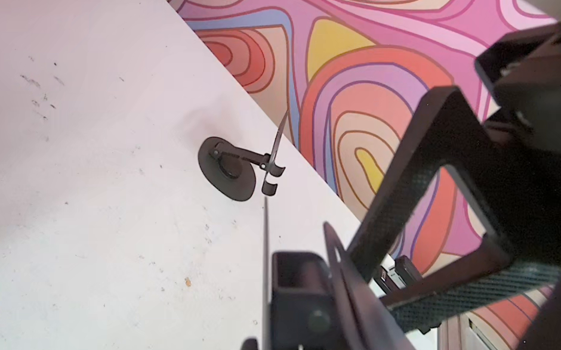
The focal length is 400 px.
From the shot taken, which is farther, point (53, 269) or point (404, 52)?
point (404, 52)

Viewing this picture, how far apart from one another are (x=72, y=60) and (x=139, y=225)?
0.616 ft

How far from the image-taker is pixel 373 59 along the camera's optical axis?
0.592 metres

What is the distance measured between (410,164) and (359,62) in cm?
50.4

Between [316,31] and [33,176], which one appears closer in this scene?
[33,176]

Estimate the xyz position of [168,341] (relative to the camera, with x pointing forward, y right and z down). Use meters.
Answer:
(0.320, -0.088, 0.120)

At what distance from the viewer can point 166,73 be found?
505 millimetres

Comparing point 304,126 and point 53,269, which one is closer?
point 53,269

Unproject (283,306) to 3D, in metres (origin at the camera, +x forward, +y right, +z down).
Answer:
(0.088, 0.000, 0.026)

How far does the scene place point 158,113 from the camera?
0.453 meters

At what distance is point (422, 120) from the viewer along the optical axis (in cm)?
13.2

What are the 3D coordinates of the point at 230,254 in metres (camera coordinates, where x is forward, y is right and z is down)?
(0.413, -0.052, 0.074)

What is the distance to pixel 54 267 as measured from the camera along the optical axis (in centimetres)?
28.7

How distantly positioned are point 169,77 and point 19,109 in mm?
198

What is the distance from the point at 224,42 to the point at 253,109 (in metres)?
0.149

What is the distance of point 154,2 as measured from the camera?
1.900ft

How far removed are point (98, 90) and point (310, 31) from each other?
0.337m

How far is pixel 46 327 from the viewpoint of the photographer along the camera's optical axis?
10.45 inches

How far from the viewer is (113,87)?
0.424 meters

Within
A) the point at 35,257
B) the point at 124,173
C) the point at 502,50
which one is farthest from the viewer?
the point at 124,173

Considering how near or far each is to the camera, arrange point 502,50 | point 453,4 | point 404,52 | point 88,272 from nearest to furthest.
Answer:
point 502,50, point 88,272, point 453,4, point 404,52

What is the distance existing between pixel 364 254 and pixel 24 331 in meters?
0.234

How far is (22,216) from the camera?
290 mm
